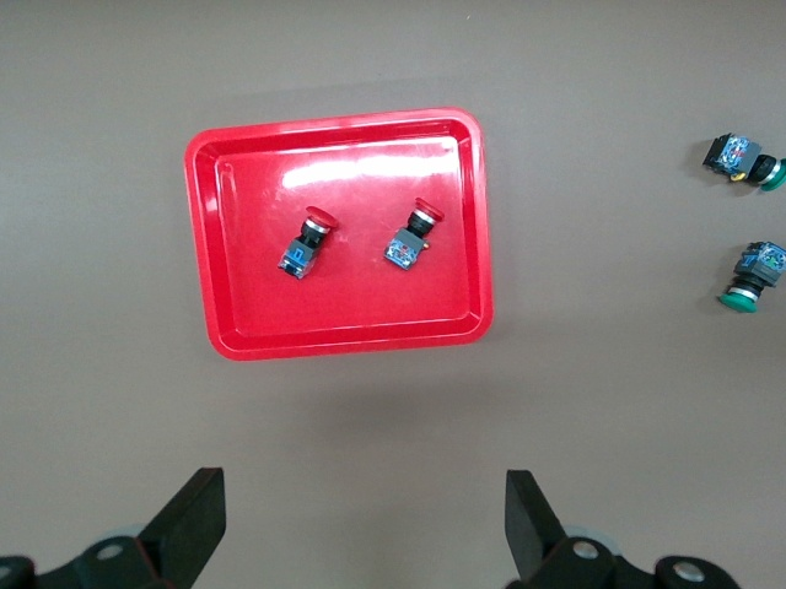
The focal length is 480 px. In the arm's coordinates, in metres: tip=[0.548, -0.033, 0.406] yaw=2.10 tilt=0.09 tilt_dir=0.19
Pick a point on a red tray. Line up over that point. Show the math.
Red tray: at (364, 166)
Where the gripper would land: (398, 294)
Error right in the image ≈ -0.036 m
Error up in the image ≈ 0.148 m
Image right, in the arm's axes = (cos(yaw), sin(yaw)) = (cos(2.10), sin(2.10)) = (-0.505, 0.863)
Image up, in the arm's axes = (-sin(yaw), cos(yaw)) = (-0.863, -0.505)
Move = error right · image right + error up · image up = -0.036 · (-0.505, 0.863) + 0.148 · (-0.863, -0.505) = (-0.110, -0.106) m
New position = tip + move = (0.548, -0.033) + (-0.110, -0.106) = (0.438, -0.139) m
Length of the move = √((-0.110)² + (-0.106)²) = 0.153 m
Already lined up (within 0.02 m)? 0.153 ≥ 0.02, so no
